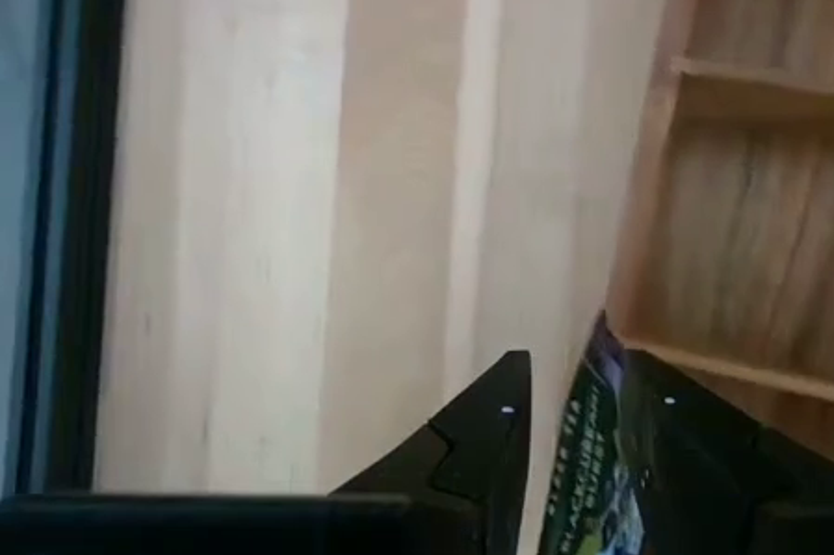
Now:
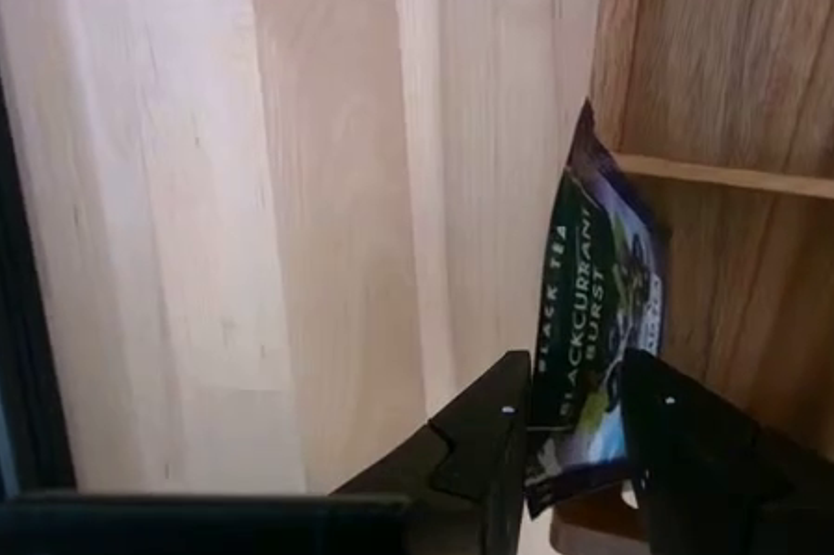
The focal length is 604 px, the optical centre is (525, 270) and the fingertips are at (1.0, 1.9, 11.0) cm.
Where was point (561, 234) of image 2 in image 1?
[575, 408]
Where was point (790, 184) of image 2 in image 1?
[761, 376]
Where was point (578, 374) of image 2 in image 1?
[578, 518]
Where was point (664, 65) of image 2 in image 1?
[667, 264]
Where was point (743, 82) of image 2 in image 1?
[729, 283]
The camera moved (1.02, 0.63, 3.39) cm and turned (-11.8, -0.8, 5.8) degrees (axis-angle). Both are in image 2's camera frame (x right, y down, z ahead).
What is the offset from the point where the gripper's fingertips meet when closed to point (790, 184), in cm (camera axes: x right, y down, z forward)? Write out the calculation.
Match in image 1: (761, 376)
Lens distortion: small
With the camera's turn undone = (761, 376) rotated by (11.8, 0.8, -5.8) degrees = (771, 226)
Disparity in y = 226 - 184 = 42 px
Pixels from centre = 226 - 270 = -44 px
Depth = (focal length * move down - pixels from centre * move ahead) / disparity = (604 * 0.63 - (-44) * 3.39) / 42 = (380.52 - (-149.16)) / 42 = 529.68 / 42 = 12.6 cm
Right of the camera = (x - centre x) * depth / focal length = (790 - 525) * 12.6 / 604 = 5.5 cm
Down from the camera = (y - centre y) * depth / focal length = (184 - 270) * 12.6 / 604 = -1.8 cm
Offset = (right, down, depth) - fingertips = (5.5, -1.8, 12.6) - (1.0, 1.9, 11.0) = (4.5, -3.7, 1.6) cm
Would closing now pinch that exact spot? no
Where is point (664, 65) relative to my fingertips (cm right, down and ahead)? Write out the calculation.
Match in image 1: (667, 264)
Lens distortion: small
With the camera's turn undone = (667, 264) rotated by (11.8, 0.8, -5.8) degrees = (672, 122)
Disparity in y = 122 - 65 = 57 px
Pixels from centre = 122 - 270 = -148 px
Depth = (focal length * move down - pixels from centre * move ahead) / disparity = (604 * 0.63 - (-148) * 3.39) / 57 = (380.52 - (-501.72)) / 57 = 882.24 / 57 = 15.5 cm
Right of the camera = (x - centre x) * depth / focal length = (664 - 525) * 15.5 / 604 = 3.6 cm
Down from the camera = (y - centre y) * depth / focal length = (65 - 270) * 15.5 / 604 = -5.3 cm
Offset = (right, down, depth) - fingertips = (3.6, -5.3, 15.5) - (1.0, 1.9, 11.0) = (2.6, -7.2, 4.5) cm
Would closing now pinch that exact spot? no
